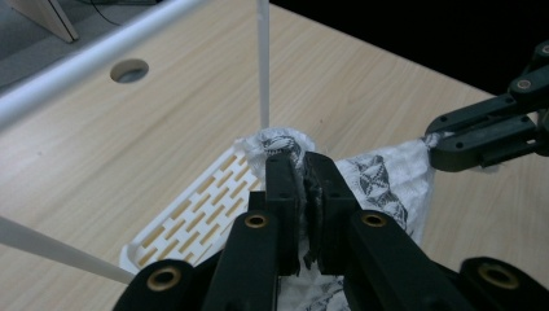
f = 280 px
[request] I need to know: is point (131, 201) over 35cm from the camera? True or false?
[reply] False.
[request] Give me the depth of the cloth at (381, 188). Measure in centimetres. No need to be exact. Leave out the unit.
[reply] 11
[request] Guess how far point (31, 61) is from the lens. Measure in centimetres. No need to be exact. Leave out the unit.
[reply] 128
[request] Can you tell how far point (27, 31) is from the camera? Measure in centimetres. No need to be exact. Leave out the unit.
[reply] 139
